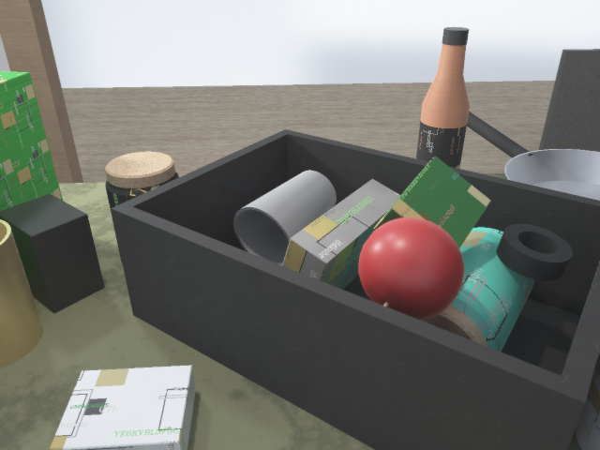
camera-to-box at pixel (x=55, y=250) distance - 48.8 centimetres
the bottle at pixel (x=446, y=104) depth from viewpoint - 63.7 centimetres
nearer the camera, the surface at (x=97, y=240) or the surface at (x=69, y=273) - the surface at (x=69, y=273)
